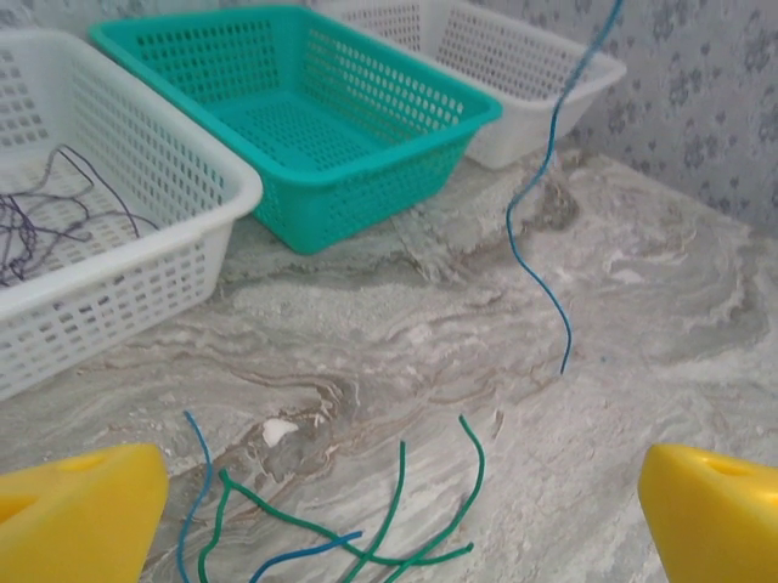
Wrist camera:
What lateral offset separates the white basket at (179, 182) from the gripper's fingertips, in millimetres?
Left: 173 mm
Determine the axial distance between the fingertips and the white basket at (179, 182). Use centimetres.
Approx. 30.0 cm
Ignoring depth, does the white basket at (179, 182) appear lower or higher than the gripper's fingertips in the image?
Higher
